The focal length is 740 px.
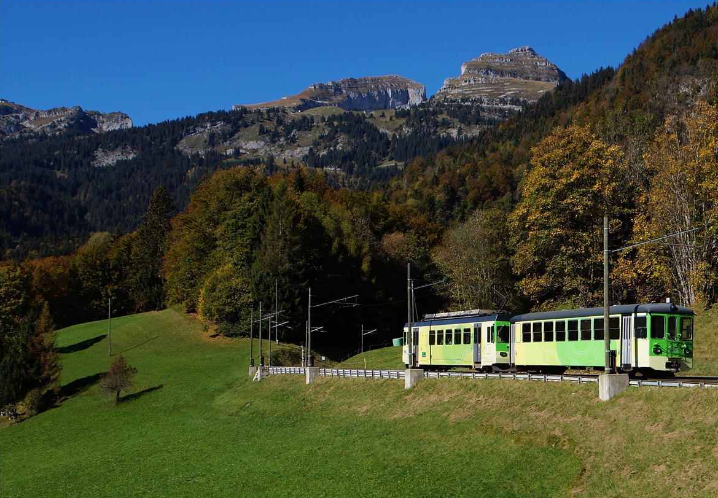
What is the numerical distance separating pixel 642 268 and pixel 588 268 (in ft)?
20.8

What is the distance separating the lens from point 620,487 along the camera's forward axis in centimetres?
2182

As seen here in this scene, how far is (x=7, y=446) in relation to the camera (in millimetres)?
52766

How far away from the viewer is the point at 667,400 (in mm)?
25180

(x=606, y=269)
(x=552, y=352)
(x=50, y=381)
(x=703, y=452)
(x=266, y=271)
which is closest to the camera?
(x=703, y=452)

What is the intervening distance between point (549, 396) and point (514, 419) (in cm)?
187

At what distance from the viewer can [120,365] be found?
61.4 meters

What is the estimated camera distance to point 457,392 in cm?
3638

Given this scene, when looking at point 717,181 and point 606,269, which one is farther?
point 717,181

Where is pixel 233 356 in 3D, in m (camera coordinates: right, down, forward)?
(-12.14, 10.42, 71.95)

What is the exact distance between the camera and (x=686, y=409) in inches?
939

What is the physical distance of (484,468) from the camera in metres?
26.3

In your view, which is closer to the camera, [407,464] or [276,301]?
[407,464]

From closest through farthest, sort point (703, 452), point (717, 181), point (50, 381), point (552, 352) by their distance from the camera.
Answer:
1. point (703, 452)
2. point (552, 352)
3. point (717, 181)
4. point (50, 381)

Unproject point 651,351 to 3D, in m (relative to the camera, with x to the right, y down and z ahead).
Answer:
(11.92, 4.18, 30.17)

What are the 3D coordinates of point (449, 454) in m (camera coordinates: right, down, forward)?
(3.52, 8.02, 28.88)

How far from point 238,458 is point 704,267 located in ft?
102

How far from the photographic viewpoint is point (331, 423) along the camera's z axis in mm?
40294

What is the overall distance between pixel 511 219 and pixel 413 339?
750 inches

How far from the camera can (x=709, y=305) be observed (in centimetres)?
4800

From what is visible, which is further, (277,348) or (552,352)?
(277,348)

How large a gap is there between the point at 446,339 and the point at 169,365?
37.3 m

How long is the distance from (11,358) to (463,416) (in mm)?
49529
